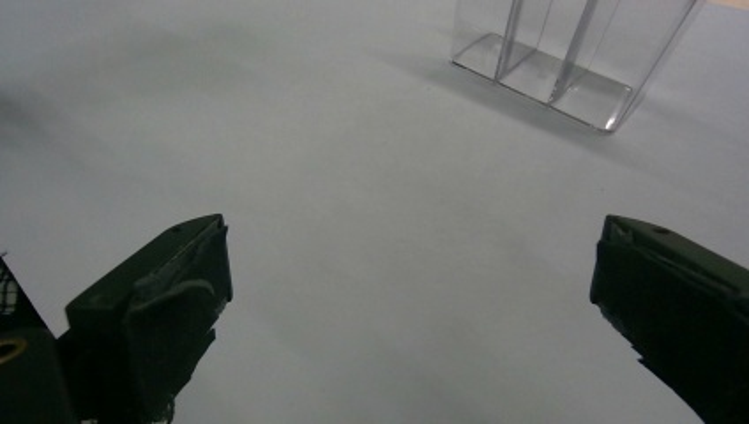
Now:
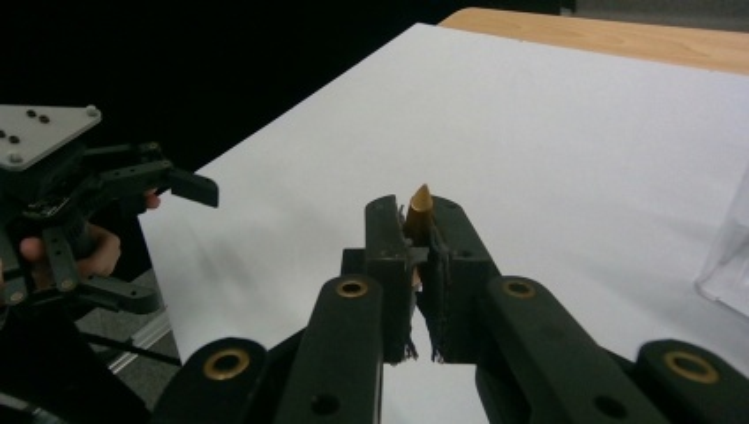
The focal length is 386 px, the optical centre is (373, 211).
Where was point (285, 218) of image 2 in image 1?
[86, 31]
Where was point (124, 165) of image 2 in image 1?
out of view
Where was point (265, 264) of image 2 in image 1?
[59, 66]
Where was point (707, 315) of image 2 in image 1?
[454, 76]
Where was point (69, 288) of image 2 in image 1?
moved
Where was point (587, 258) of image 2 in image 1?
[379, 50]
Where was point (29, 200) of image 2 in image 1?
out of view
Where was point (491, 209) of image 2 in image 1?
[307, 23]
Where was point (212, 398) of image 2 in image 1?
on the gripper
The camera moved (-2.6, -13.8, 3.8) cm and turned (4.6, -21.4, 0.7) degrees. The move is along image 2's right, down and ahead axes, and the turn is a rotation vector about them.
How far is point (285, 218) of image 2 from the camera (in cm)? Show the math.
Same point in image 1: (86, 31)
Lens distortion: small
Corrected for the turn = (86, 31) rotated by (-4.6, 21.4, -0.7) degrees = (271, 96)
Parallax in y = 96 - 218 = -122 px
Pixels from centre = 96 - 211 = -115 px
Depth = (focal length * move down - pixels from centre * move ahead) / parallax = (386 * (-13.8) - (-115) * 3.8) / (-122) = (-5326.8 - (-437)) / (-122) = -4889.8 / (-122) = 40.1 cm
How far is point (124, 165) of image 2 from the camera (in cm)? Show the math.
Same point in image 1: out of view, so can't triangulate
Depth by eye ≈ 29.6 cm
